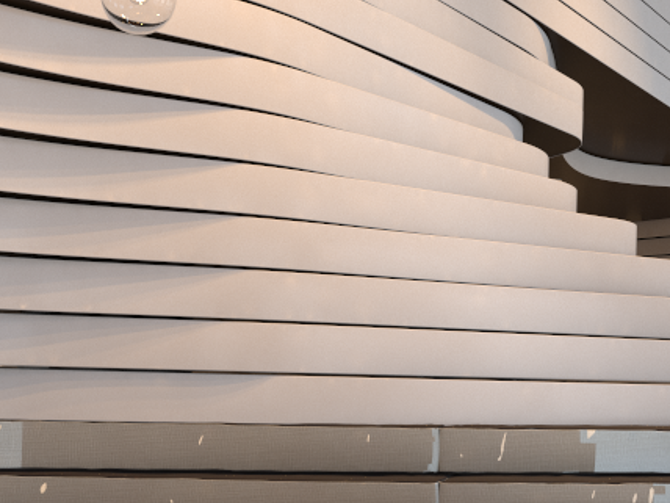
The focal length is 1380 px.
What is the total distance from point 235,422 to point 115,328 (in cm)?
52

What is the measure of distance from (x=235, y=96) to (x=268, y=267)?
59 cm

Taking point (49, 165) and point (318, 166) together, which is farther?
point (318, 166)

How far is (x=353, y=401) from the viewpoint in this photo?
486 cm

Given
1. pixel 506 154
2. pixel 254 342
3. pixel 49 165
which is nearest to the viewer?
pixel 49 165

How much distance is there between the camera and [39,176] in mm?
4405

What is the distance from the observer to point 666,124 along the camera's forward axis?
986 cm

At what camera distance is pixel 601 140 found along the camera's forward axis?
10.6m

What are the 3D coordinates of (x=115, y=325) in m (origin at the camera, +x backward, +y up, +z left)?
(-4.63, -0.25, 0.74)

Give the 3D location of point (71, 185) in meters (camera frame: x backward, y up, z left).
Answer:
(-4.46, 0.21, 0.84)

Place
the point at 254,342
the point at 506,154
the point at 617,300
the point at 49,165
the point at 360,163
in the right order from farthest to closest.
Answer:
the point at 506,154
the point at 617,300
the point at 360,163
the point at 254,342
the point at 49,165

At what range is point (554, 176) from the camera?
37.1ft

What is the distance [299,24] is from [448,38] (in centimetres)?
129

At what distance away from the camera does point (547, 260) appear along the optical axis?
556cm

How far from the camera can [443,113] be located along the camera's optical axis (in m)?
6.00

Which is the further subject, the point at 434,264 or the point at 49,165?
the point at 434,264

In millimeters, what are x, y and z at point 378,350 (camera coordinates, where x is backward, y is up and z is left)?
(-4954, -356, -155)

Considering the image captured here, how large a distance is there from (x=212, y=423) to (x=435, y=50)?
2.06 m

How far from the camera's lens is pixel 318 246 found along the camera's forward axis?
4.90 metres

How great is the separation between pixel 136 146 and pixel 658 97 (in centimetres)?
522

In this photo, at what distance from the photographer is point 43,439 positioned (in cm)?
457

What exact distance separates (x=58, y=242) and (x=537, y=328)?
1.92 m

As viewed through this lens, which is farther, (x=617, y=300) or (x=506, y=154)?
(x=506, y=154)
